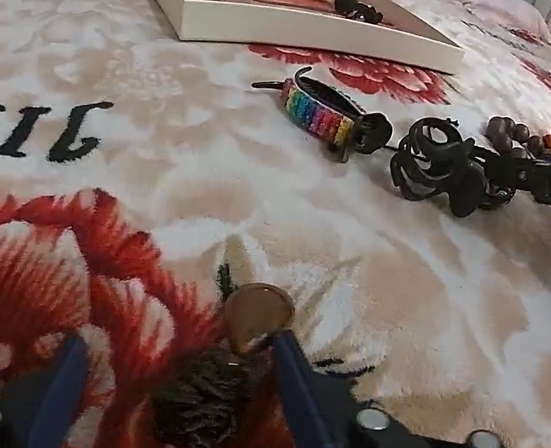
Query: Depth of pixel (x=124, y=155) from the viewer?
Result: Its depth is about 18.5 centimetres.
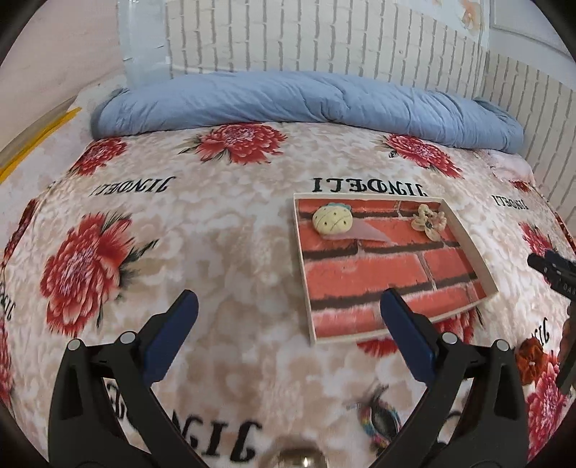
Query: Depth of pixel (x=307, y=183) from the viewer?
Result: Its depth is about 44.1 centimetres.
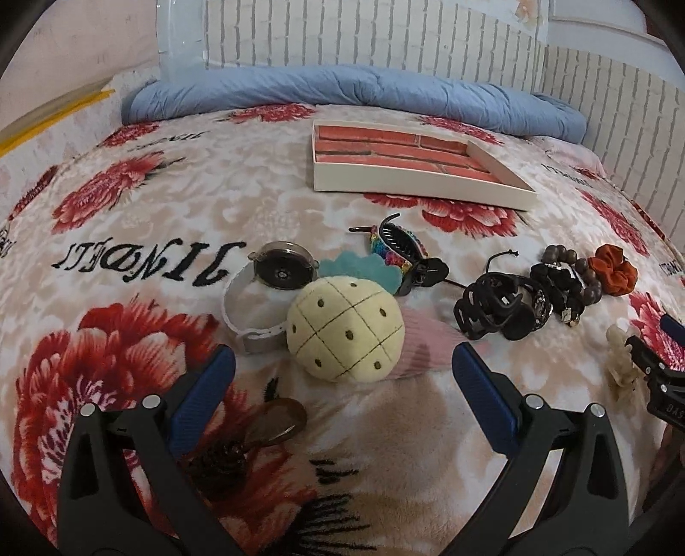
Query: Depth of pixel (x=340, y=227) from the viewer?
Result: Its depth is about 24.8 centimetres.
